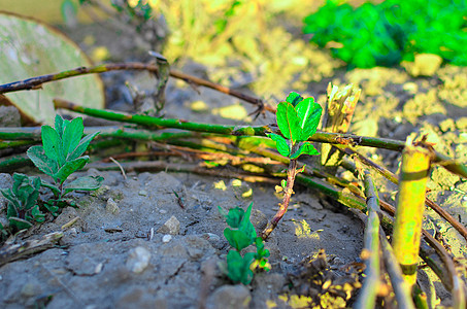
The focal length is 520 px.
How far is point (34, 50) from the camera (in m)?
0.603
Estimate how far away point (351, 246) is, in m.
0.402
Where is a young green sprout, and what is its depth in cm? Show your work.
Pixel: (293, 142)
Endpoints: (265, 238), (302, 97)
Apparent size = sqrt((302 - 265)^2 + (238 - 97)^2) = 146 px
Actual size ≈ 10.4 cm
Distance = focal length * actual size / apparent size = 520 * 10.4 / 146 = 37.0 cm
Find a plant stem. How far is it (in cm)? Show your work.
Pixel: (161, 122)
Endpoints: (56, 107), (264, 134)
Apparent size = sqrt((264 - 56)^2 + (134 - 107)^2) = 210 px
Actual size ≈ 19.5 cm
Distance = focal length * actual size / apparent size = 520 * 19.5 / 210 = 48.3 cm
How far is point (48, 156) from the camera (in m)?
0.381
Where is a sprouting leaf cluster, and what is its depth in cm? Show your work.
Pixel: (63, 159)
Endpoints: (61, 116), (64, 204)
Apparent size = sqrt((64 - 61)^2 + (204 - 116)^2) = 88 px
Actual size ≈ 6.5 cm
Distance = focal length * actual size / apparent size = 520 * 6.5 / 88 = 38.4 cm
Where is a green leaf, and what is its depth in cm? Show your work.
Pixel: (308, 117)
Endpoints: (306, 139), (310, 98)
Apparent size = sqrt((310 - 306)^2 + (139 - 98)^2) = 41 px
Actual size ≈ 2.9 cm
Distance = focal length * actual size / apparent size = 520 * 2.9 / 41 = 36.8 cm
